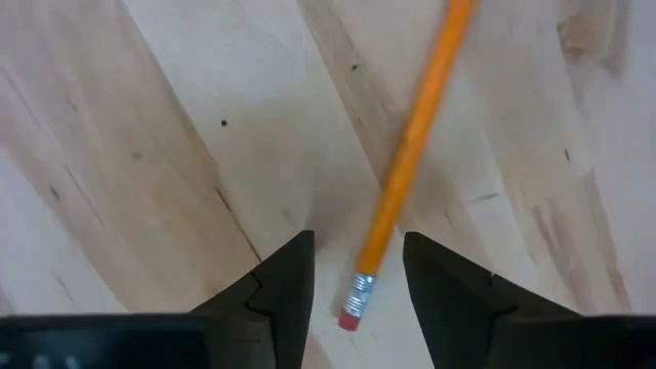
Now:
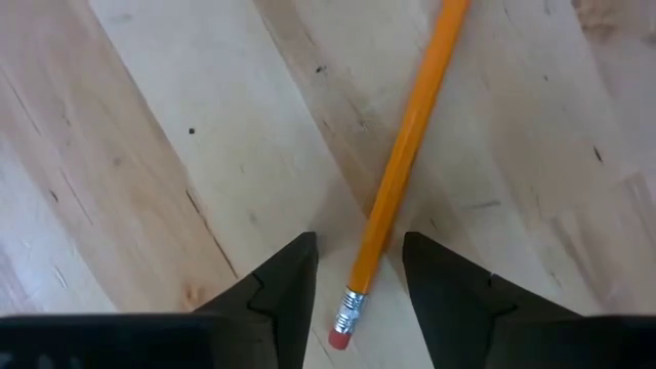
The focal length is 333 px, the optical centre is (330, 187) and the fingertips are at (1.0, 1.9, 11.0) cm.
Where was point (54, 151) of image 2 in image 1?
[59, 147]
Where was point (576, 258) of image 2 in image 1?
[548, 241]
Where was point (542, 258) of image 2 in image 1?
[525, 242]
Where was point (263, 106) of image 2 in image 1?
[300, 100]
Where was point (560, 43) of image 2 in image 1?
[545, 60]
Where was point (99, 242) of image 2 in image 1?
[111, 242]
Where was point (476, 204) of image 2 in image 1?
[477, 196]
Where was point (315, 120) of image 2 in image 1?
[349, 116]
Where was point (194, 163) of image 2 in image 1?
[225, 156]
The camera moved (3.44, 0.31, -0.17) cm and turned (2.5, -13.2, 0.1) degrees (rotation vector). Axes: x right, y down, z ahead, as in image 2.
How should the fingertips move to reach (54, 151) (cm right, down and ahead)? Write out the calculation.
Match in image 1: (59, 147)
Lens distortion: small
With the camera's turn undone = (59, 147) rotated by (-2.5, 13.2, -0.1) degrees = (169, 167)
Parallax in x = 169 - 54 = 115 px
Pixels from centre = 169 - 330 = -161 px
Depth = (focal length * move right - pixels from centre * move ahead) / parallax = (333 * 3.44 - (-161) * (-0.17)) / 115 = (1145.52 - 27.37) / 115 = 1118.15 / 115 = 9.7 cm
Right of the camera = (x - centre x) * depth / focal length = (54 - 330) * 9.7 / 333 = -8.0 cm
Down from the camera = (y - centre y) * depth / focal length = (151 - 187) * 9.7 / 333 = -1.0 cm
Offset = (right, down, depth) - fingertips = (-8.0, -1.0, 9.7) - (1.0, 1.9, 11.0) = (-9.0, -2.9, -1.3) cm
Between the fingers? no
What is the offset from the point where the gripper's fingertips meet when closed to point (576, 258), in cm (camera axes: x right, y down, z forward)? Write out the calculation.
Match in image 1: (548, 241)
Lens distortion: small
With the camera's turn undone = (548, 241) rotated by (-2.5, 13.2, -0.1) degrees = (683, 269)
Parallax in x = 683 - 576 = 107 px
Pixels from centre = 683 - 330 = 353 px
Depth = (focal length * move right - pixels from centre * move ahead) / parallax = (333 * 3.44 - 353 * (-0.17)) / 107 = (1145.52 - (-60.01)) / 107 = 1205.53 / 107 = 11.3 cm
Right of the camera ≈ 8.5 cm
Down from the camera ≈ 2.4 cm
Offset = (right, down, depth) - fingertips = (8.5, 2.4, 11.3) - (1.0, 1.9, 11.0) = (7.5, 0.5, 0.3) cm
Between the fingers? no
